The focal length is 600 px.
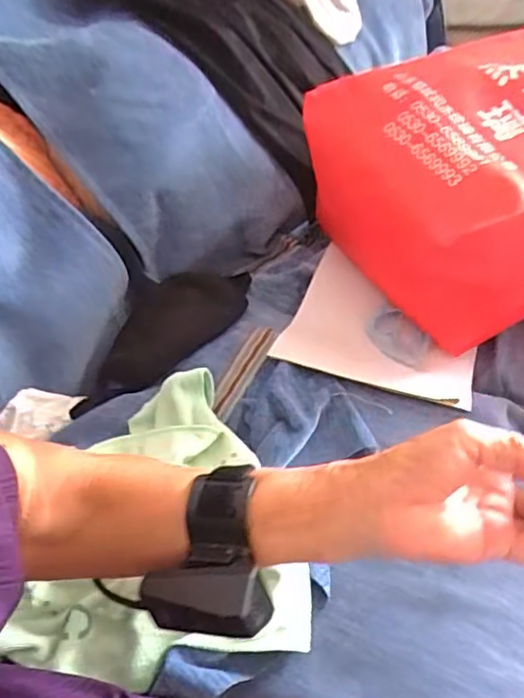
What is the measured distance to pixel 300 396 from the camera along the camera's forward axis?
1.795 ft

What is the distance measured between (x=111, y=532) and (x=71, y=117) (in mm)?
502

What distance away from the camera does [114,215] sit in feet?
2.23

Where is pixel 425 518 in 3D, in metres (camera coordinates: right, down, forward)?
(0.087, 0.090, 0.301)

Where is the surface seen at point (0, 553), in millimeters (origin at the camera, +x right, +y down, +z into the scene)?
(-125, 100, 289)

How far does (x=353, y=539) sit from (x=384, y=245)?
39.7 centimetres

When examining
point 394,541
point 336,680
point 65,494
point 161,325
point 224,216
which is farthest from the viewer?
point 224,216

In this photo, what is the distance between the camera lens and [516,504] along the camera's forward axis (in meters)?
0.34

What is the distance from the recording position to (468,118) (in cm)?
62.4

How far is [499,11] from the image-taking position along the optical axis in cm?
117.7

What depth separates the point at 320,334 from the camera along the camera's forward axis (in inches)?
25.29

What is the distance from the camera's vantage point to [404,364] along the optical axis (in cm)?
59.9

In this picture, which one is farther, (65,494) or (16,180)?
(16,180)

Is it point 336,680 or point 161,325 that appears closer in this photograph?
point 336,680

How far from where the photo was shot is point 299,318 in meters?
0.66

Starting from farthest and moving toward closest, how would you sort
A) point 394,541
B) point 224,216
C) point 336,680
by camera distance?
point 224,216 > point 336,680 > point 394,541

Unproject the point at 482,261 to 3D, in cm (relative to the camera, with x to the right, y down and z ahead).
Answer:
(19.3, -7.1, 53.1)

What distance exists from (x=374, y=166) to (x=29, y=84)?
1.155 feet

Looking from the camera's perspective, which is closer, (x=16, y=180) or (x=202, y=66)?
(x=16, y=180)

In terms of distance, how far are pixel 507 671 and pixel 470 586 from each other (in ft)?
0.22

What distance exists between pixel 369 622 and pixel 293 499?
0.521 ft

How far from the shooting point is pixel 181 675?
14.61 inches
